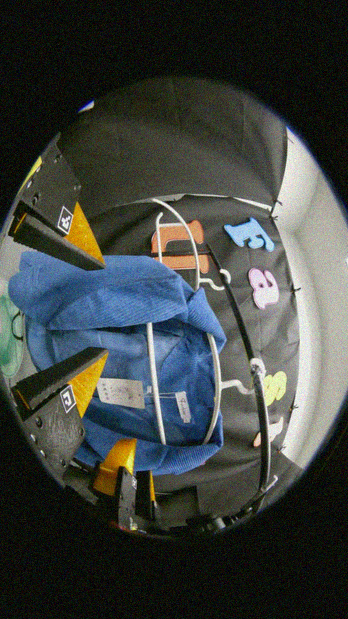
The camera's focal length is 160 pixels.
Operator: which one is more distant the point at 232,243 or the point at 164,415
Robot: The point at 232,243 is further away.
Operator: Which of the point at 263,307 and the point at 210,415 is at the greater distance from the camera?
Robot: The point at 263,307 is further.
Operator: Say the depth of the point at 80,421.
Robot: Depth: 60 mm.
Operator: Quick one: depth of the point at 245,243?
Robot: 711 mm or so.
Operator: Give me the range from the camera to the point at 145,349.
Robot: That's 199 mm.
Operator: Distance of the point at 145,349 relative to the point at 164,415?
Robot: About 104 mm apart.
